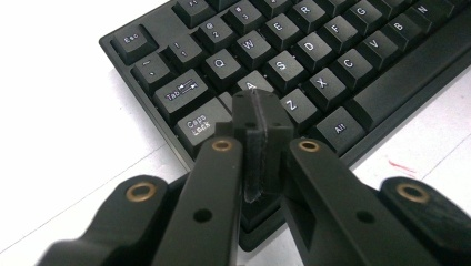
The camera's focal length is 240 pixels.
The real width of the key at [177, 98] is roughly 1.6 centimeters.
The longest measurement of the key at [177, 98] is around 2.4 centimeters.
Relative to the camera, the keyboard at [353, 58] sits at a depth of 11.8 centimeters.
